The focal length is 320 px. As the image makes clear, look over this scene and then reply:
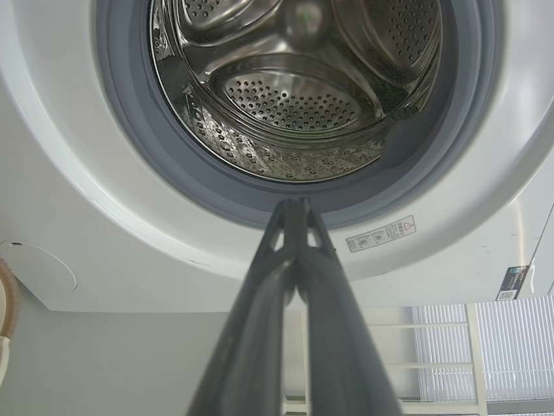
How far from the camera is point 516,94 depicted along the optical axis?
25.2cm

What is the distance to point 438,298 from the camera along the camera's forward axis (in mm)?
403

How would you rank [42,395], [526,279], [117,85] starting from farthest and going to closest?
[42,395] > [526,279] > [117,85]

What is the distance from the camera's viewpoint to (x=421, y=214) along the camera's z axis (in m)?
0.35

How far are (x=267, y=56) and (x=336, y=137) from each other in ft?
0.75

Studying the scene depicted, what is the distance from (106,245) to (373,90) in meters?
0.55

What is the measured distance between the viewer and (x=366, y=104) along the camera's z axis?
2.183 ft

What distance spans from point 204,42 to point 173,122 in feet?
1.05

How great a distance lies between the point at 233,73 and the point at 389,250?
484 millimetres

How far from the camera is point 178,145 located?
0.37 metres

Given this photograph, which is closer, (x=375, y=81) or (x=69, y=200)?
(x=69, y=200)

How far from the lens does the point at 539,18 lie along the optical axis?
0.22 meters

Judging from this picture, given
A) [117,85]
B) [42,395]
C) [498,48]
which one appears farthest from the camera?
[42,395]

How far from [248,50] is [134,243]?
0.43 m

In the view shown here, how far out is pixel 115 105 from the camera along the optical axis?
1.026ft

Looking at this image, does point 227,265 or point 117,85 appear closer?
point 117,85

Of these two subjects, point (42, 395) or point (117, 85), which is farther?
point (42, 395)

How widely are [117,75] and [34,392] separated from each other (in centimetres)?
53.9

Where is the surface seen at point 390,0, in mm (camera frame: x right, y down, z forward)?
(194, -357, 518)

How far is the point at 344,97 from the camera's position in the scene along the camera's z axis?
2.178ft

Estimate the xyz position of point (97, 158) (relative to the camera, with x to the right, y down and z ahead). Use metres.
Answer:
(-0.192, -0.053, 0.353)

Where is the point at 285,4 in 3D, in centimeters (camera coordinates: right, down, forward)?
(1.4, -36.6, 55.5)

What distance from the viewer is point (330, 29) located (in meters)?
0.57
